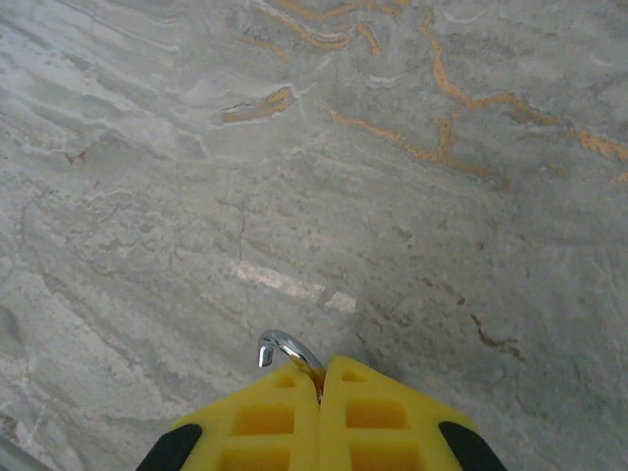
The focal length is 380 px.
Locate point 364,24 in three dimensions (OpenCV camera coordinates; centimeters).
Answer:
(1.2, -5.2, 9.3)

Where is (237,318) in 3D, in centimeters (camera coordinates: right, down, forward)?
(-2.6, 2.8, 12.9)

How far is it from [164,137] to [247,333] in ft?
0.23

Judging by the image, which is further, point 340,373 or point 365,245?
point 365,245

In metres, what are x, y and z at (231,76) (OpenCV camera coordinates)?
(-0.024, -0.046, 0.110)

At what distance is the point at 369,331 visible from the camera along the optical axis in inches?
4.34

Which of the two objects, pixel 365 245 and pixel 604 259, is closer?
pixel 604 259

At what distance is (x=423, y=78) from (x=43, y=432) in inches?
9.48

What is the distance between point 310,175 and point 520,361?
7.3 centimetres

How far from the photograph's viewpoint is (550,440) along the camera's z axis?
3.80 inches

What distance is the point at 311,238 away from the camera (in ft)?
0.36

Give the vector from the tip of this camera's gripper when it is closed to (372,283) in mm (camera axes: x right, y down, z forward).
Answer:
(15, -22, 13)

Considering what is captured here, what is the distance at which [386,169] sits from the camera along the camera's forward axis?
0.324 ft

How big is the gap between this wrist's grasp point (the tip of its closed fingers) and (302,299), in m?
0.03

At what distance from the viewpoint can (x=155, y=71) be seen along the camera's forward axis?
12.0 centimetres

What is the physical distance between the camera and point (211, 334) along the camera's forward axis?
0.442 ft

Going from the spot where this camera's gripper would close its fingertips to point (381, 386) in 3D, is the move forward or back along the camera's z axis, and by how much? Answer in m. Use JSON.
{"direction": "back", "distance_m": 0.018}

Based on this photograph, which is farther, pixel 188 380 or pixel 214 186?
pixel 188 380

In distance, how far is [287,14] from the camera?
0.10m

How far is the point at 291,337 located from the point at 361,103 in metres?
0.07

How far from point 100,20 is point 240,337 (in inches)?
4.52

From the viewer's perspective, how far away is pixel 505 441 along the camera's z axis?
0.10 meters

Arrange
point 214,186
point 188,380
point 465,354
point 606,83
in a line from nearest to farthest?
1. point 606,83
2. point 465,354
3. point 214,186
4. point 188,380

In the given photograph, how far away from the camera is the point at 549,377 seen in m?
0.09

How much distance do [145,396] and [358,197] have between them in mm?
124

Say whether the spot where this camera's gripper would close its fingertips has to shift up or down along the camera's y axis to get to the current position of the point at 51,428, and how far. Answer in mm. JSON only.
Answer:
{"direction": "down", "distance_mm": 62}

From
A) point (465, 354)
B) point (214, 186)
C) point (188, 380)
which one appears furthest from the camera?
point (188, 380)
